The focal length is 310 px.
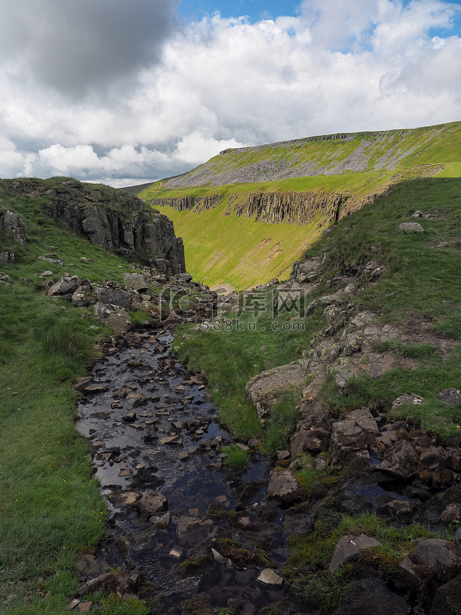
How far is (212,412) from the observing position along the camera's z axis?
50.1 ft

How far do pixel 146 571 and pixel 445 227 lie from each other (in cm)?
2679

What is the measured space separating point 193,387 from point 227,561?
10679 millimetres

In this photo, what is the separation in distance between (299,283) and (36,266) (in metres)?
25.1

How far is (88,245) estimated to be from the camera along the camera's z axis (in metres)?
41.8

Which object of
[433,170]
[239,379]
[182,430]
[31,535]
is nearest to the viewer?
[31,535]

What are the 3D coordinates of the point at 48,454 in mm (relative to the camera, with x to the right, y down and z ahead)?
(-6475, 5226, 11016)

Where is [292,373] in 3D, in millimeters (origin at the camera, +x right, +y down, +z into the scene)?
(3011, 3189, 14914)

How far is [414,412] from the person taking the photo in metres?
9.40

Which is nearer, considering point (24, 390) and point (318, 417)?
point (318, 417)

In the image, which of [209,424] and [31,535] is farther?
[209,424]

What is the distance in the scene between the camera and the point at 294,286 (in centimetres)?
2942

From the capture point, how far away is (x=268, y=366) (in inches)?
688

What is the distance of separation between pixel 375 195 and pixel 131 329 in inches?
2198

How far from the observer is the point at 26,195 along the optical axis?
4284cm

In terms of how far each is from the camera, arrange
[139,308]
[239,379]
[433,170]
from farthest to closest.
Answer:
1. [433,170]
2. [139,308]
3. [239,379]

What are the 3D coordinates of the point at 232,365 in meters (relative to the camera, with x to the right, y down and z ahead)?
(0.09, 3.43, 18.27)

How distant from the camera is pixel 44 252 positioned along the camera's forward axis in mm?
33688

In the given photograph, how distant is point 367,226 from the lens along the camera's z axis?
2859 centimetres

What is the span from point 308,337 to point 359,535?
41.2ft

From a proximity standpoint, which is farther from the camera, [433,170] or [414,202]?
[433,170]

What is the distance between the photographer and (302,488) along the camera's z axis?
9109 mm

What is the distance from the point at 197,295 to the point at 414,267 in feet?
93.3
